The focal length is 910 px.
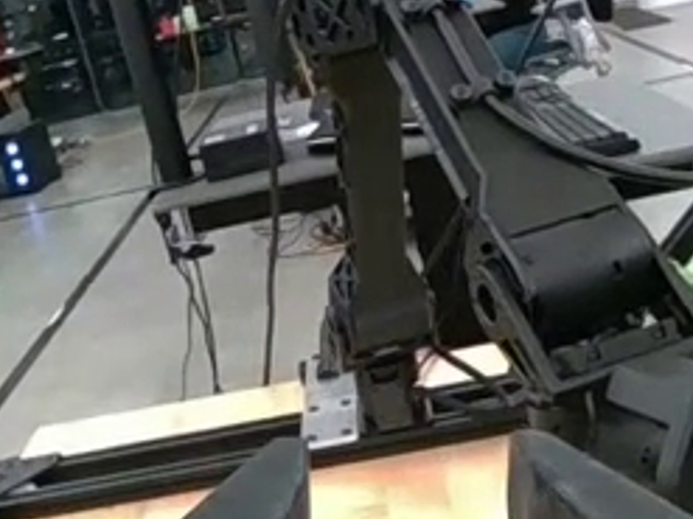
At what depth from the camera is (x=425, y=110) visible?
442mm

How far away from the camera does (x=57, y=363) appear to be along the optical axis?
134.96 inches

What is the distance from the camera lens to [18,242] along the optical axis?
5212 mm

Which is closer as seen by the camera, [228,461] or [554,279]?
[554,279]

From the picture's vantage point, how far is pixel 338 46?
0.523 meters

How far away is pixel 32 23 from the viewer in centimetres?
543.1

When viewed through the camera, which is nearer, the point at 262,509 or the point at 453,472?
the point at 262,509

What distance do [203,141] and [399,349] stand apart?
632 mm

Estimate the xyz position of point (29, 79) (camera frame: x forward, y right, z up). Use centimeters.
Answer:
(553.8, -193.9, 109.3)

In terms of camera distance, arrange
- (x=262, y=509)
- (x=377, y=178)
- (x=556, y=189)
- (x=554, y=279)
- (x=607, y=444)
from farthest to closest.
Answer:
1. (x=377, y=178)
2. (x=556, y=189)
3. (x=554, y=279)
4. (x=607, y=444)
5. (x=262, y=509)

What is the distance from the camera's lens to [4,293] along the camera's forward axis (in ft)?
14.536

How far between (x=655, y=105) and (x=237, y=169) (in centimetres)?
67.0

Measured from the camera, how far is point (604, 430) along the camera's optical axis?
13.62 inches

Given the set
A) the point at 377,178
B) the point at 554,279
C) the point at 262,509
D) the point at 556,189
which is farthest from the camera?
the point at 377,178

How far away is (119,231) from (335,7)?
469.3 cm

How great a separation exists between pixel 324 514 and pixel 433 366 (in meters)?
0.244

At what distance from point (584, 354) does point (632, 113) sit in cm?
113.2

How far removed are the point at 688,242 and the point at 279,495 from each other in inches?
27.53

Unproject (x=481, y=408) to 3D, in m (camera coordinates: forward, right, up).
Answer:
(0.787, 0.116, -0.129)

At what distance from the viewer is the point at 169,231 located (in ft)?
4.220

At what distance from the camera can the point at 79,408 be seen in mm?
3033

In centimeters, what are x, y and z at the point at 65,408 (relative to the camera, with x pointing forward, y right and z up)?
(305.4, -96.0, -50.9)

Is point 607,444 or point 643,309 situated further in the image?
point 643,309
